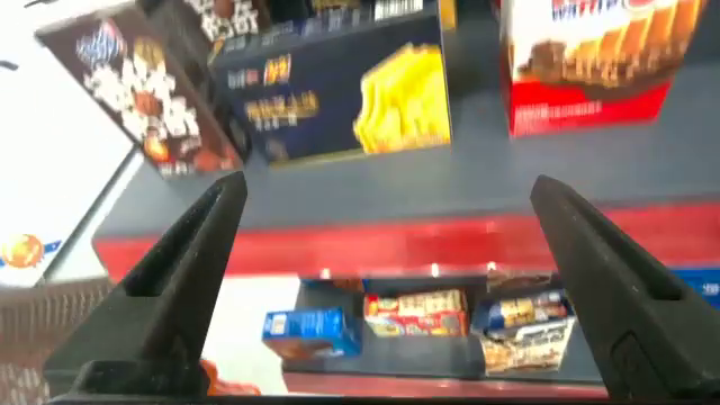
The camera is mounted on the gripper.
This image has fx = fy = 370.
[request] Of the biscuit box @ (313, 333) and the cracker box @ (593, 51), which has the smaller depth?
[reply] The cracker box.
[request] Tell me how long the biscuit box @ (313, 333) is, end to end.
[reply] Approximately 6.4 inches.
